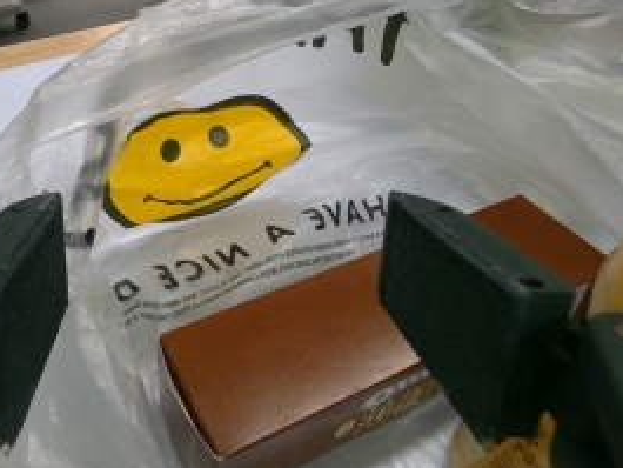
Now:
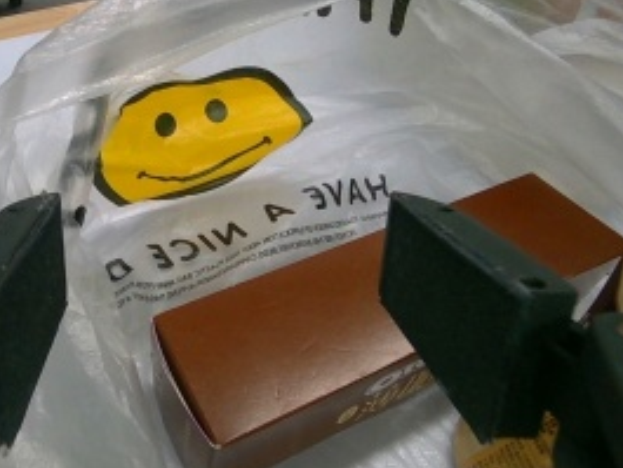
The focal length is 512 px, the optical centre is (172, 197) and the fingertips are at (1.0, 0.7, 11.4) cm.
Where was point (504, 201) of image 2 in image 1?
[496, 218]
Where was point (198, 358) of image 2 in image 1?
[202, 374]
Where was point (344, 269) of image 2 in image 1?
[341, 288]
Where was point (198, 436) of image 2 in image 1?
[202, 449]
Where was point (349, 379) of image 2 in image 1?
[345, 394]
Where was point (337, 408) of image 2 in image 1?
[334, 422]
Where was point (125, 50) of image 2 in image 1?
[132, 81]
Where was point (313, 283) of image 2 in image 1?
[311, 302]
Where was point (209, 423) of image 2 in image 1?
[211, 436]
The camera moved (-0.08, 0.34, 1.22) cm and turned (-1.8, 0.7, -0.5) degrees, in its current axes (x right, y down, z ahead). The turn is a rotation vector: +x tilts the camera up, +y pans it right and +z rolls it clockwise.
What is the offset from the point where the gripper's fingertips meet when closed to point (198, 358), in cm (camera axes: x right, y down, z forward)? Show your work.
Same point in image 1: (202, 374)
Lens distortion: small
Without the rotation = (202, 374) rotated by (1.8, -0.7, 0.5) degrees = (194, 356)
Parallax in x = 194 - 198 = -4 px, too small to triangulate
Depth ≈ 16.4 cm
Right of the camera = (x - centre x) * depth / focal length = (198 - 172) * 16.4 / 512 = 0.8 cm
Down from the camera = (y - centre y) * depth / focal length = (358 - 197) * 16.4 / 512 = 5.2 cm
From the fingertips = (right, down, depth) - fingertips = (0.8, 5.2, 16.4) - (1.0, 0.7, 11.4) = (-0.2, 4.5, 5.0) cm
Between the fingers? no
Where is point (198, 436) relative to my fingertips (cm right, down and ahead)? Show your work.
Same point in image 1: (202, 449)
Lens distortion: small
Without the rotation = (202, 449) rotated by (1.8, -0.7, 0.5) degrees = (193, 429)
Parallax in y = 429 - 436 = -7 px, too small to triangulate
Depth ≈ 15.3 cm
Right of the camera = (x - centre x) * depth / focal length = (198 - 172) * 15.3 / 512 = 0.8 cm
Down from the camera = (y - centre y) * depth / focal length = (436 - 197) * 15.3 / 512 = 7.1 cm
From the fingertips = (right, down, depth) - fingertips = (0.8, 7.1, 15.3) - (1.0, 0.7, 11.4) = (-0.2, 6.4, 3.9) cm
Between the fingers? no
